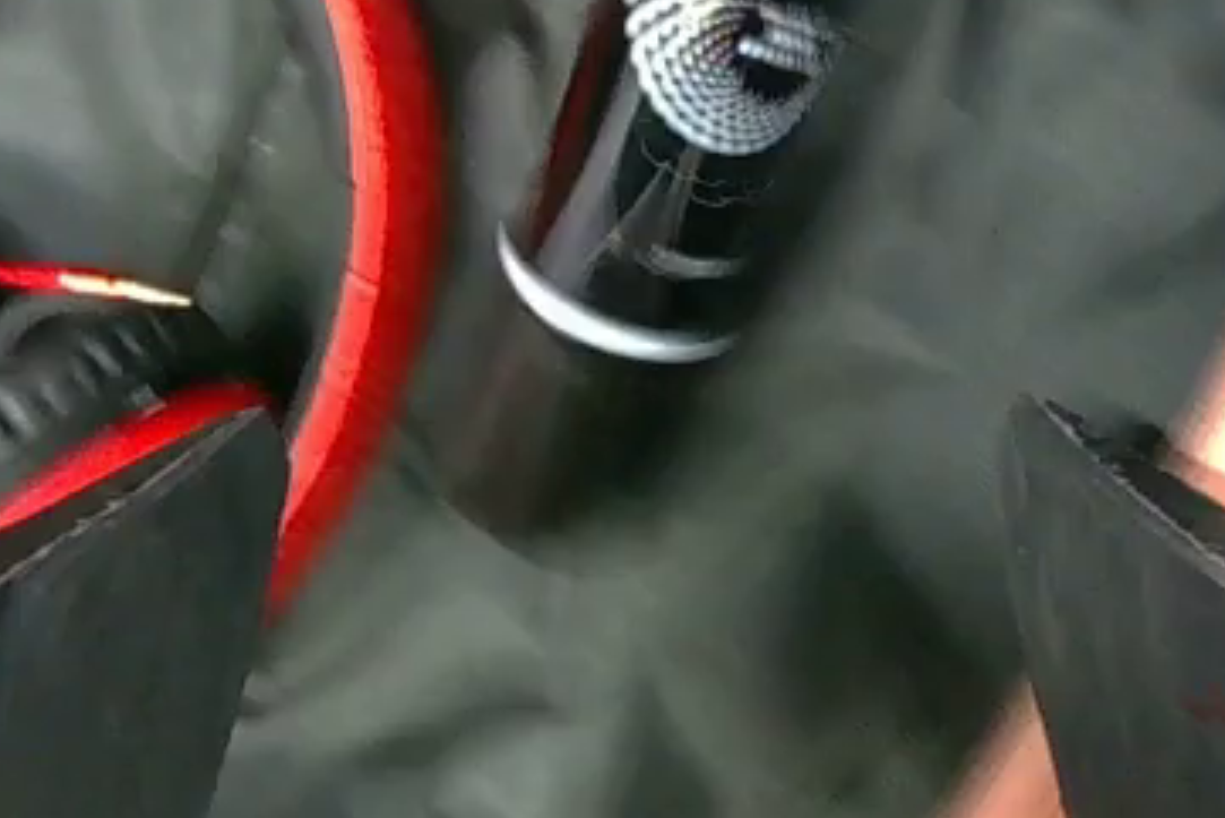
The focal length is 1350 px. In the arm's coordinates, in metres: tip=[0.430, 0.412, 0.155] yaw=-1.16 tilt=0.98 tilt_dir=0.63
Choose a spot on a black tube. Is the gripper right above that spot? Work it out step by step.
Black tube: at (697, 130)
Going straight down, the gripper lands at: (834, 396)
Offset right in the picture ≈ -0.015 m
Offset up in the picture ≈ 0.045 m
Picture right, in the arm's axes = (cos(yaw), sin(yaw)) = (cos(-1.16), sin(-1.16)) = (0.399, -0.917)
Picture up, in the arm's axes = (-sin(yaw), cos(yaw)) = (0.917, 0.399)
Move = offset right × picture right + offset up × picture up = -0.015 × (0.399, -0.917) + 0.045 × (0.917, 0.399) = (0.035, 0.032) m
Goal = tip + move = (0.430, 0.412) + (0.035, 0.032) = (0.465, 0.444) m
Distance to move = √(0.035² + 0.032²) = 0.047 m
Lined up (within 0.02 m)? 0.047 ≥ 0.02, so no
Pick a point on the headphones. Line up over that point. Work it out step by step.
Headphones: at (1, 286)
Going straight down, the gripper lands at: (834, 396)
Offset right in the picture ≈ -0.195 m
Offset up in the picture ≈ 0.024 m
Picture right, in the arm's axes = (cos(yaw), sin(yaw)) = (cos(-1.16), sin(-1.16)) = (0.399, -0.917)
Picture up, in the arm's axes = (-sin(yaw), cos(yaw)) = (0.917, 0.399)
Move = offset right × picture right + offset up × picture up = -0.195 × (0.399, -0.917) + 0.024 × (0.917, 0.399) = (-0.056, 0.188) m
Goal = tip + move = (0.430, 0.412) + (-0.056, 0.188) = (0.374, 0.600) m
Distance to move = √((-0.056)² + 0.188²) = 0.196 m
Lined up before the move (within 0.02 m)? 0.196 ≥ 0.02, so no
